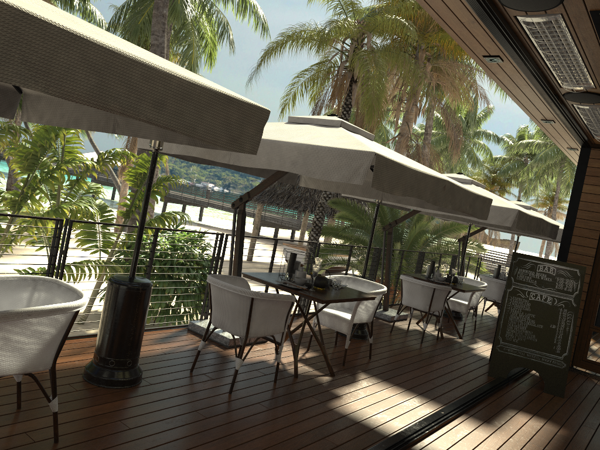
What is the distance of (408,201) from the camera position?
5.55m

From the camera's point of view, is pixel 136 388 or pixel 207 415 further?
pixel 136 388

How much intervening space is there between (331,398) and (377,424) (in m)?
0.47

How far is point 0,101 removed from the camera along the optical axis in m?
3.64

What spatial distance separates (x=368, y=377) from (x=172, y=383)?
1921 mm

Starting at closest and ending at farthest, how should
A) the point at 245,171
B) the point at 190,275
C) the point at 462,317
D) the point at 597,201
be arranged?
the point at 245,171, the point at 597,201, the point at 462,317, the point at 190,275

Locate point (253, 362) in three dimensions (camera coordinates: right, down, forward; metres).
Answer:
(-0.41, 1.31, 4.61)

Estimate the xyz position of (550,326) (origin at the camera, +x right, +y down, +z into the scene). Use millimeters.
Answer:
(2738, 1220, 5679)

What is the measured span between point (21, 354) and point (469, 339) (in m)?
6.35

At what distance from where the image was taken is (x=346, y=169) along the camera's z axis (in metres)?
3.23

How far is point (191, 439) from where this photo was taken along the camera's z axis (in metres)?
3.04

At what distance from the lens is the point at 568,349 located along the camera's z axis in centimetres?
556

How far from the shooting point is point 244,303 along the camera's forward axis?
384 centimetres

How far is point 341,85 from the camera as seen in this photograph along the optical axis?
44.7ft

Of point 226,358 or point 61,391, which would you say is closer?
point 61,391

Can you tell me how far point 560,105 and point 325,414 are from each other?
384 cm

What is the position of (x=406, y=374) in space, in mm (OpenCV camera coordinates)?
(1065, 1590, 5174)

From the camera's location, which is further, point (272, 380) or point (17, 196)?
point (17, 196)

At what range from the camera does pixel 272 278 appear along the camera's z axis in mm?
4748

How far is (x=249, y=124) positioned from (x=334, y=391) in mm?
2827

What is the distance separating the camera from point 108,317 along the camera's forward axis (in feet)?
11.6

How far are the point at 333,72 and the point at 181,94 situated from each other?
13.9m

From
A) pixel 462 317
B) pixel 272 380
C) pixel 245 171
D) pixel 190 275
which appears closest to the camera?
pixel 272 380
